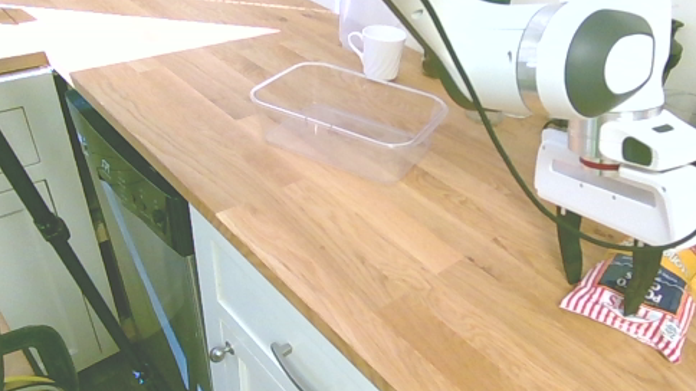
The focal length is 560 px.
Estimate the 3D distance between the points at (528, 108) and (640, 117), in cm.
11.2
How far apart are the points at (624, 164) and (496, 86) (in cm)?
14.6
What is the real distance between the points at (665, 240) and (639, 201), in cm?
4.3
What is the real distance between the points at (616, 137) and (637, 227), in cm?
9.3
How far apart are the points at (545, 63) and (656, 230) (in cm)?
19.9
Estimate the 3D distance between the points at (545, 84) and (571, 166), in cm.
18.3
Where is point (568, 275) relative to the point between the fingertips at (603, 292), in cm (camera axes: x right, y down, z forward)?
-2.8, -1.6, 3.1
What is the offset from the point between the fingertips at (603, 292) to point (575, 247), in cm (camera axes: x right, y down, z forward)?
-2.5, -4.9, 1.7
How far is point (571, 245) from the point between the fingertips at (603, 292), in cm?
6.3
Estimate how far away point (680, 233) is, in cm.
49.3
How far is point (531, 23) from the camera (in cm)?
45.5
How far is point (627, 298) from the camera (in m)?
0.580
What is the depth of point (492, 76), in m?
0.484
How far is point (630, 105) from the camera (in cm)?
50.4
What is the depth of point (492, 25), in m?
0.485
